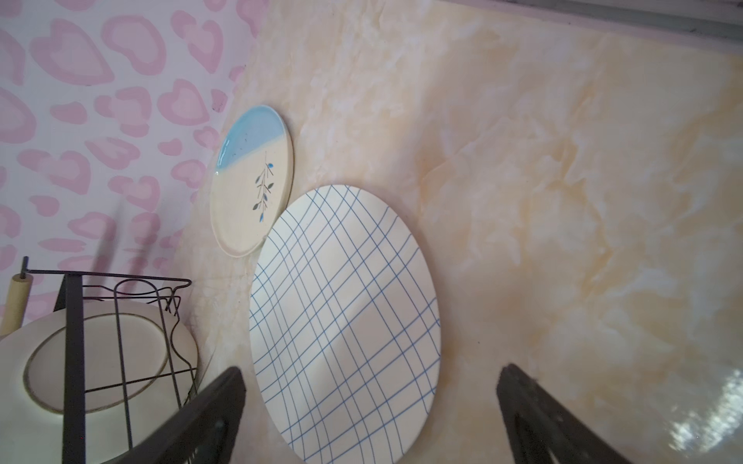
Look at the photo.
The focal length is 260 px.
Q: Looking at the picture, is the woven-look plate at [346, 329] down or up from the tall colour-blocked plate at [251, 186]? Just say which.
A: Down
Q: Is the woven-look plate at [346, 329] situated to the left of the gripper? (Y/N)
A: Y
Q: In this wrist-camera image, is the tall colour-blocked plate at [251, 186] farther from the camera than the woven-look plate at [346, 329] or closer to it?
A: Farther
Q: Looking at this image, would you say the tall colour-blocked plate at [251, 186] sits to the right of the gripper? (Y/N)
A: N
